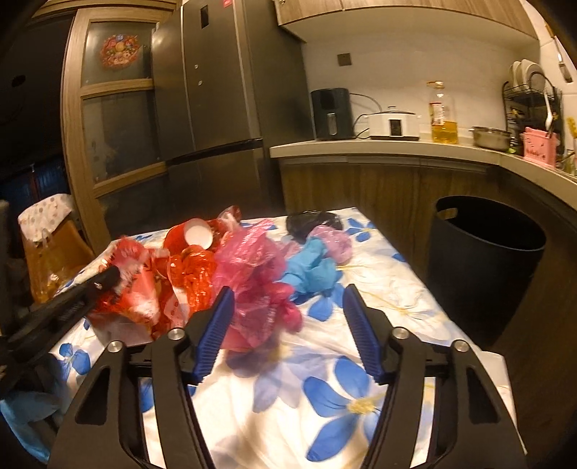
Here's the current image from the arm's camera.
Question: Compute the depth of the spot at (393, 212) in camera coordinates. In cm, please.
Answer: The depth is 83 cm.

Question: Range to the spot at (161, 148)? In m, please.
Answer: Estimated at 1.14 m.

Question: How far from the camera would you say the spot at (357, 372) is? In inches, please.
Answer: 6 in.

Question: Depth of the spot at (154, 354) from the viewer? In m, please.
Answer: Estimated at 0.06 m.

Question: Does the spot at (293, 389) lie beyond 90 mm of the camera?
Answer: yes

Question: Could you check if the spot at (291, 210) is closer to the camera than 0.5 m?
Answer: no

